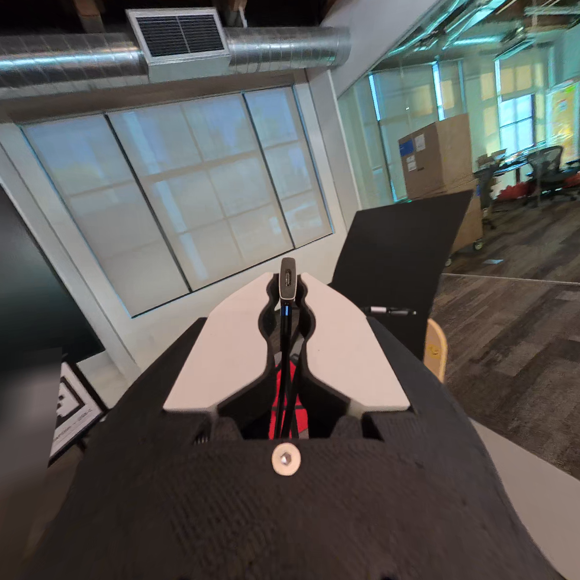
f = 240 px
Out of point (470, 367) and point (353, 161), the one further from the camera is point (353, 161).
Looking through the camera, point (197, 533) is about 0.04m away.
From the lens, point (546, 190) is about 4.22m away.
